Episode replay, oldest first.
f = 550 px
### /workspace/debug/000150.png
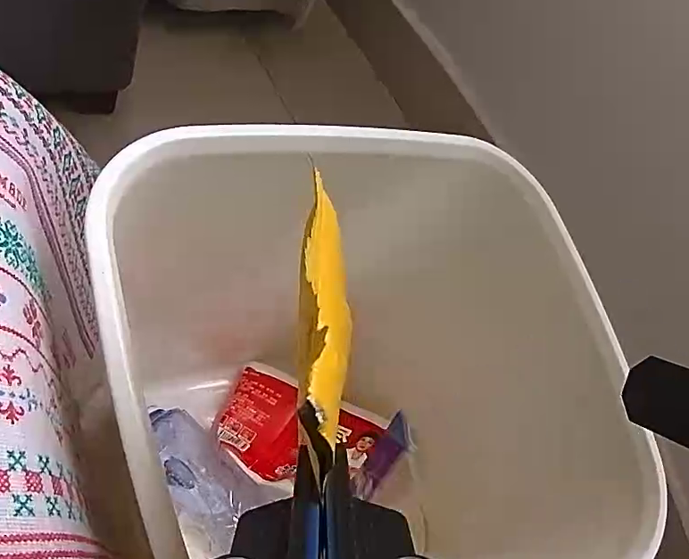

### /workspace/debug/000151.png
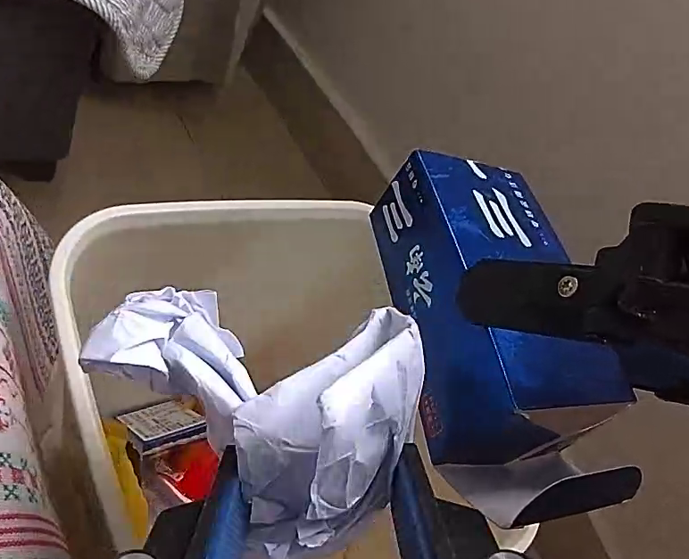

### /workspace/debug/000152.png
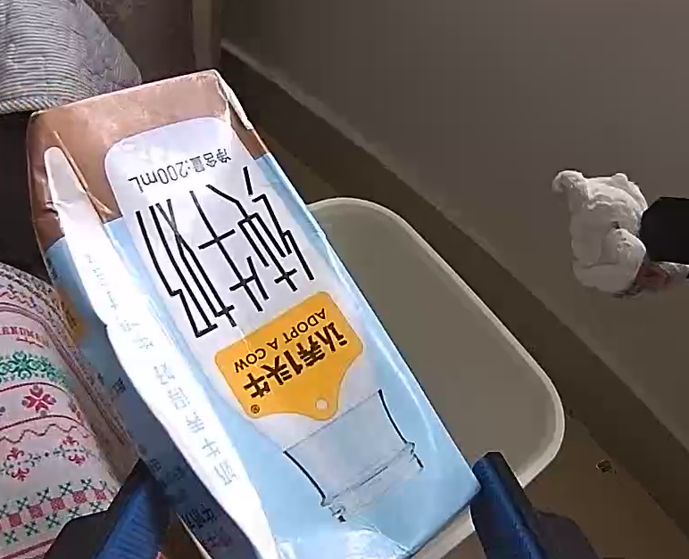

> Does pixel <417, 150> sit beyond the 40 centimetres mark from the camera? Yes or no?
yes
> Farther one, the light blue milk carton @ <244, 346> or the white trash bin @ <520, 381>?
the white trash bin
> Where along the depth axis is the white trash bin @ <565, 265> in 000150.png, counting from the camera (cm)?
26.1 centimetres
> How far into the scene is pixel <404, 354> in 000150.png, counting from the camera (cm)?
36.0 centimetres
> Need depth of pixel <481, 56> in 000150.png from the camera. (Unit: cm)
58.4 centimetres
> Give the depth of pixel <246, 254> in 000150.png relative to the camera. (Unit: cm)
27.2 centimetres
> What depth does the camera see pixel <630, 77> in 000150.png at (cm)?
44.4 centimetres
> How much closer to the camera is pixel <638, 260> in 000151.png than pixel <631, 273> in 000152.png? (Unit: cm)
6.5 centimetres
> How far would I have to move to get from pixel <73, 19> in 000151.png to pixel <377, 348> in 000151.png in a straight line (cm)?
41.0 centimetres
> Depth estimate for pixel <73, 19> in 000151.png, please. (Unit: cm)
37.4 centimetres
